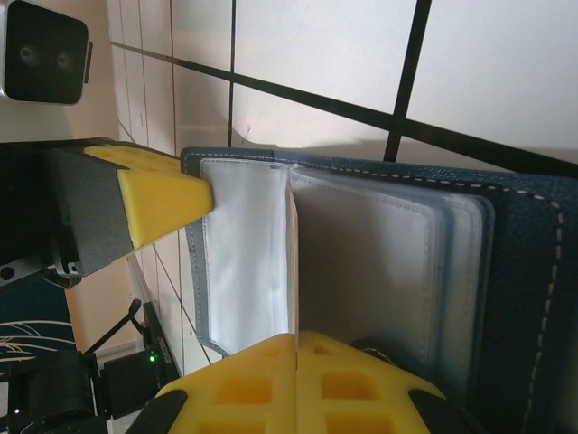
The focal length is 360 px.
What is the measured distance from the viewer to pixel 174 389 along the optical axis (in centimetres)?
6.4

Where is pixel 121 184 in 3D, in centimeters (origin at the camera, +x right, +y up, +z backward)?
(-6.9, 1.5, -14.7)

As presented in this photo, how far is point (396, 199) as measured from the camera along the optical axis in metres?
0.080

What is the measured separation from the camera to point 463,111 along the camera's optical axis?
0.069 m

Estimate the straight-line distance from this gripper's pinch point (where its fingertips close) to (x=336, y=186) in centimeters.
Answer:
4.5

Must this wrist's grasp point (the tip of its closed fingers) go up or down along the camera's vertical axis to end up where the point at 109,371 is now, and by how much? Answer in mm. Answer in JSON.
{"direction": "down", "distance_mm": 128}

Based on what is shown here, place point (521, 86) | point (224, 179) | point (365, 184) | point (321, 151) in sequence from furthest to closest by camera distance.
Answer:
point (224, 179)
point (321, 151)
point (365, 184)
point (521, 86)

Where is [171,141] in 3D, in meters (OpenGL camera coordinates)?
(-0.088, 0.060, -0.268)

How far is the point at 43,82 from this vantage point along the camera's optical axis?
0.547ft

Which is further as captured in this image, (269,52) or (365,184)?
(269,52)

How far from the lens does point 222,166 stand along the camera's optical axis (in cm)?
15.1

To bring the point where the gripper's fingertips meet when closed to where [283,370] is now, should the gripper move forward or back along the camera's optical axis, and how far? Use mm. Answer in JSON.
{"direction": "back", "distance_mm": 23}

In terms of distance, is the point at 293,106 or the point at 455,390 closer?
the point at 455,390

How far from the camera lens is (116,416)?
0.367 m

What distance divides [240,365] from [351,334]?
0.039 m

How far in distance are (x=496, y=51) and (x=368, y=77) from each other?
32mm

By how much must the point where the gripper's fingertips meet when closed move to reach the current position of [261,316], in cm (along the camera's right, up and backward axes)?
(-1.3, -0.5, -5.4)

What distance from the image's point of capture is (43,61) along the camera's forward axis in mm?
164

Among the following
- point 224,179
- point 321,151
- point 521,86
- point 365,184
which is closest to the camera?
point 521,86

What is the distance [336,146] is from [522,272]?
59mm

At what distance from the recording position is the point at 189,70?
20.7 centimetres

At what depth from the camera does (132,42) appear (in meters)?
0.341

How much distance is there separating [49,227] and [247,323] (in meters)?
0.106

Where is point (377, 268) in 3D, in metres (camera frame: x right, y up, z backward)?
(0.022, -0.012, -0.088)

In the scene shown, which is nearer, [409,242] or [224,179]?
[409,242]

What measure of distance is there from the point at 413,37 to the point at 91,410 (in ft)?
1.365

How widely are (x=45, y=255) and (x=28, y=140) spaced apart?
0.056 meters
